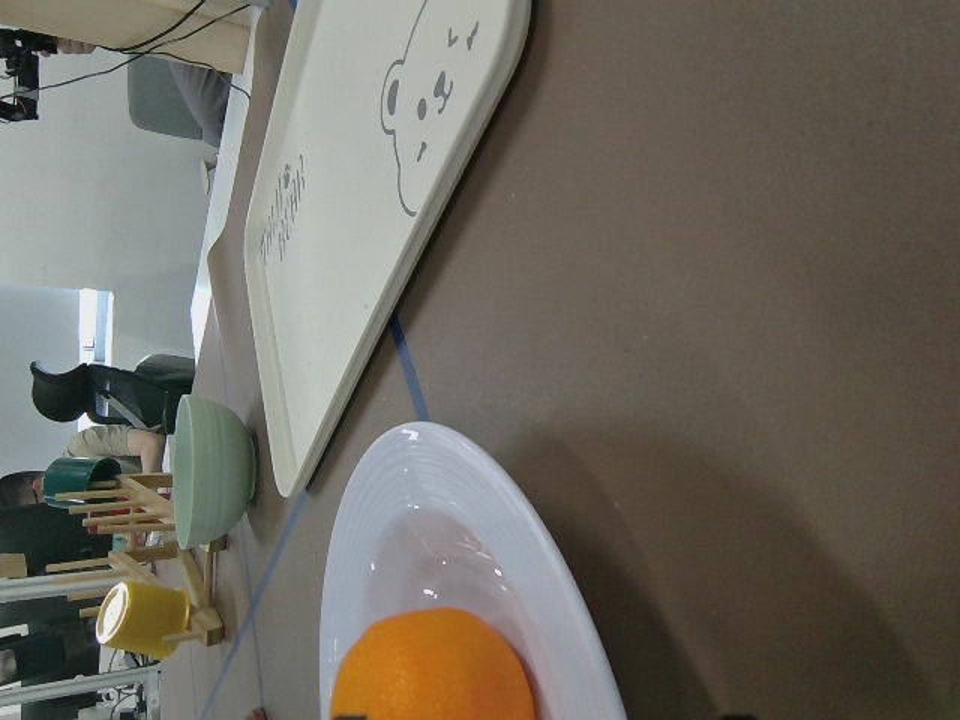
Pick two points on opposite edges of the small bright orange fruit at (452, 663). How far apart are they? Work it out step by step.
True span ≈ 6.2 cm
Edge pixels: (341, 663), (522, 663)
Span in pixels = 522 − 341 = 181 px
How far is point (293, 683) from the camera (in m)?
0.49
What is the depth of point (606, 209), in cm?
20.6
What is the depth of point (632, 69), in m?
0.20
